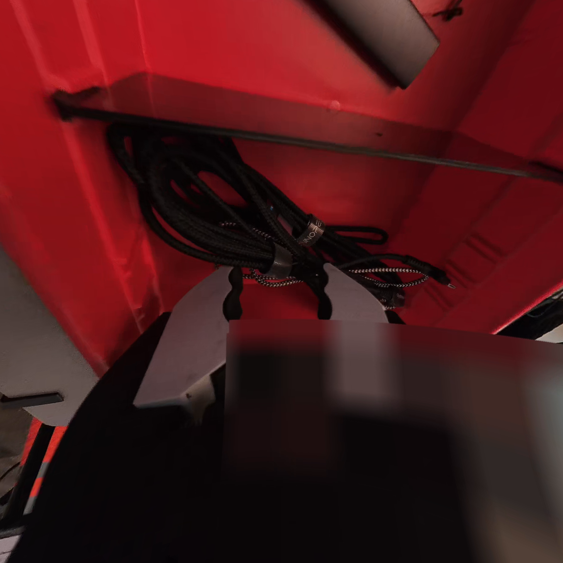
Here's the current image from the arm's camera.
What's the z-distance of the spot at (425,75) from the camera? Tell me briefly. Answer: Somewhere near 130 mm.
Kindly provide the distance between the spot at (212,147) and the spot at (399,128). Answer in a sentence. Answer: That's roughly 120 mm.
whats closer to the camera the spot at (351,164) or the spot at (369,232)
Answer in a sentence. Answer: Pretty sure it's the spot at (351,164).
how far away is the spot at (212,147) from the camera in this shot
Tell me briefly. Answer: Depth: 96 mm.
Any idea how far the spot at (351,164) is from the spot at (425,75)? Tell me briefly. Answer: Around 55 mm.
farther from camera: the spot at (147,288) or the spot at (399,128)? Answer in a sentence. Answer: The spot at (399,128) sits farther back.
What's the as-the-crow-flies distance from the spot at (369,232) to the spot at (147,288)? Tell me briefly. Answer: Approximately 167 mm.
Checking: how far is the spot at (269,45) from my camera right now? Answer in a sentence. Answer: I'd estimate 106 mm.
